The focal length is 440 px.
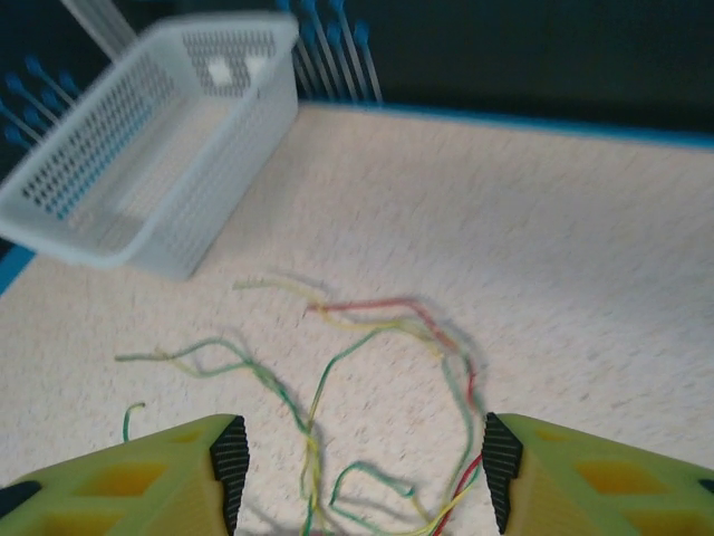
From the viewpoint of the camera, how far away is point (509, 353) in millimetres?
340

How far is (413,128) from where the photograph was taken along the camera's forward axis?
19.54 inches

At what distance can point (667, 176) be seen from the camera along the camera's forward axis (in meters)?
0.374

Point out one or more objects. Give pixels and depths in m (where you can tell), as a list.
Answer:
- cables (368, 303)
- tabletop (580, 225): 0.376 m

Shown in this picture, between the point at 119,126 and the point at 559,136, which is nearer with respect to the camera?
the point at 559,136

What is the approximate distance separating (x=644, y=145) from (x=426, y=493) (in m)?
0.357

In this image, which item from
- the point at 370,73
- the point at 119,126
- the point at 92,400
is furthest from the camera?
the point at 119,126

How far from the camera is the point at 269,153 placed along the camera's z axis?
535mm

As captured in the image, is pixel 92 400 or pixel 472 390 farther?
pixel 92 400

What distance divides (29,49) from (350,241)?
54.0 cm

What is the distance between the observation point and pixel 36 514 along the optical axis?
0.187 feet

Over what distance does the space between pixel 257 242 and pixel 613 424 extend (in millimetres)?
365

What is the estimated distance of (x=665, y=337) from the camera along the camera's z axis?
0.312 metres

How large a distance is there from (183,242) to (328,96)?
0.922ft

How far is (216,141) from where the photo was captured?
41.8 cm

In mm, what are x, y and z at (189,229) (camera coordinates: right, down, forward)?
(-172, -44, 441)

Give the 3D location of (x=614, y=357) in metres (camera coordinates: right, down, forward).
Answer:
(0.186, 0.062, 0.315)

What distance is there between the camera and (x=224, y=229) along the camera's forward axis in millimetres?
504
